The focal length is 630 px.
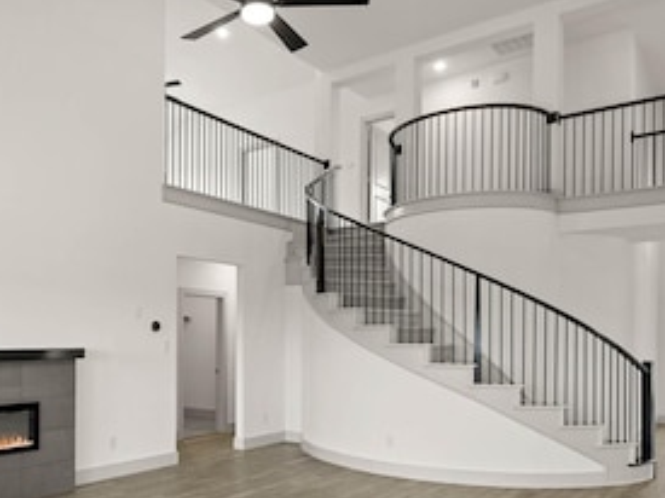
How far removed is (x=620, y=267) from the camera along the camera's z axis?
8.64 m

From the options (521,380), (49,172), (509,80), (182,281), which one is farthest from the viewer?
(509,80)

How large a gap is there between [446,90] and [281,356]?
6049 mm

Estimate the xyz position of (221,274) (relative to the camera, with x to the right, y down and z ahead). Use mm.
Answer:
(-1771, 438, 9688)

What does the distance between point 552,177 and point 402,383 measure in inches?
152

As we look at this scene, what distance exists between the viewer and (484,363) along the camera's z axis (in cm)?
751

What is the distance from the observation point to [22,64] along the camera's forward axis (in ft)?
18.1

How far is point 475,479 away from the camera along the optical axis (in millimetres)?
5931

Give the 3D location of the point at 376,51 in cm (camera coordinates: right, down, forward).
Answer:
(56, -286, 1013)

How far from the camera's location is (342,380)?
22.5 ft

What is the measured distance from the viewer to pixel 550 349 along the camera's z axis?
307 inches

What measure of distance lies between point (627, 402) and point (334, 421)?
3.11 m

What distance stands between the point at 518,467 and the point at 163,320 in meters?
3.85

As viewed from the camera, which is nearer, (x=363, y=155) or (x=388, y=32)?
(x=388, y=32)

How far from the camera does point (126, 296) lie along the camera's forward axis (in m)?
6.24

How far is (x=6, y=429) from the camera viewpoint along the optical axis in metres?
4.97

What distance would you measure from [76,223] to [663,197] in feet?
20.8

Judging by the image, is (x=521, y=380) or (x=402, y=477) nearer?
(x=402, y=477)

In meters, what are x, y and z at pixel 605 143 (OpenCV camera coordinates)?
(3.79, -1.39, 9.83)

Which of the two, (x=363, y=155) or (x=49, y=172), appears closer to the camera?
(x=49, y=172)

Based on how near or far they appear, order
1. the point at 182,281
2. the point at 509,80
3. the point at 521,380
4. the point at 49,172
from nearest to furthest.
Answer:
the point at 49,172 → the point at 521,380 → the point at 182,281 → the point at 509,80

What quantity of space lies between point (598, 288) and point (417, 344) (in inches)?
113

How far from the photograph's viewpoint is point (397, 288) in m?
8.76
